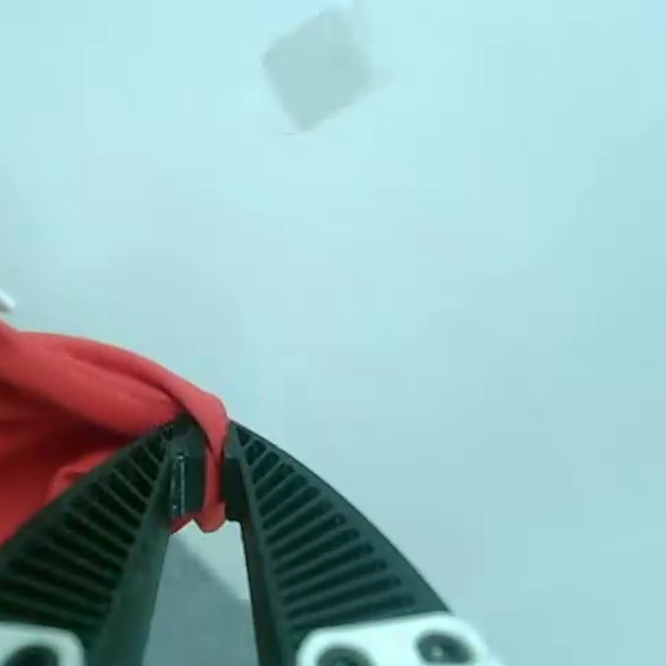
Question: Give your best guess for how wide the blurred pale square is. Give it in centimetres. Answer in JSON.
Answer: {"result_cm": 6.4}

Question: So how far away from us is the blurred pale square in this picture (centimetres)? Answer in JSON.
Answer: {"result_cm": 42.3}

